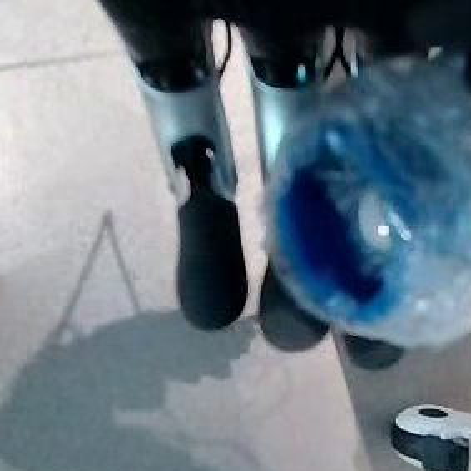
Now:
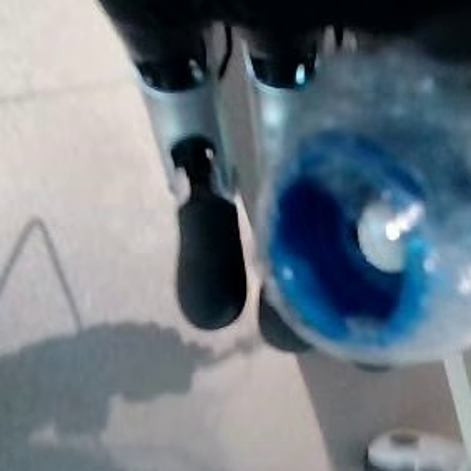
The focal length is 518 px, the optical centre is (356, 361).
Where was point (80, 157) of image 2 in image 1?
[132, 116]
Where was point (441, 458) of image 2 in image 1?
[469, 432]
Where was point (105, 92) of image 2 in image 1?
hidden
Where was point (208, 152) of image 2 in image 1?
on the gripper
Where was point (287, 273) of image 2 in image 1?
moved
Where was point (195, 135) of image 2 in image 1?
on the gripper
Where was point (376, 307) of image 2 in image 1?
moved
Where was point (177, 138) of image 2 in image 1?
on the gripper
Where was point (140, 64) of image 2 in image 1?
on the gripper
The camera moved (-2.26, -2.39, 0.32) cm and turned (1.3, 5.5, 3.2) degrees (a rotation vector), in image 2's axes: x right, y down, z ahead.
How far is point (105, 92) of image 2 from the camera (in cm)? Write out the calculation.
In image 1: hidden, so can't triangulate
Estimated depth ≈ 52.8 cm
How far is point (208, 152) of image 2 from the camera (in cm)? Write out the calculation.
In image 1: it moves with the camera, so can't triangulate
Estimated depth ≈ 12.3 cm
